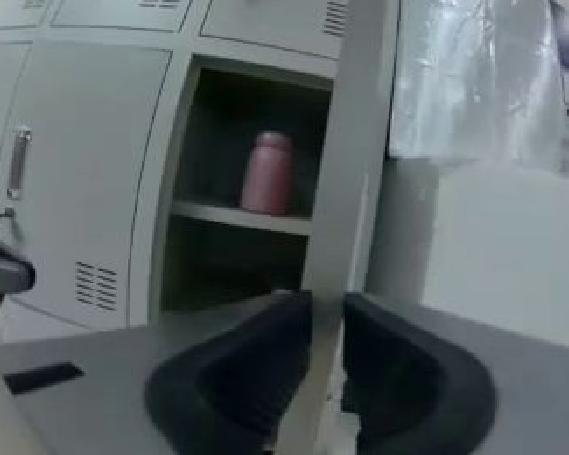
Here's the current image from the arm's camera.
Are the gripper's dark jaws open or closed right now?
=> Nearly closed, with a narrow gap
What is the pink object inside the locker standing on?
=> A shelf
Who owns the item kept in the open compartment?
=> I can't tell from the photo who owns it.
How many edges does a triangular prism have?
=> A triangular prism has nine edges.
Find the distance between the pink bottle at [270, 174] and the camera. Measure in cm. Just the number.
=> 42.1
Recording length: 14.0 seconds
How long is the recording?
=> The recording is 14.0 seconds long.
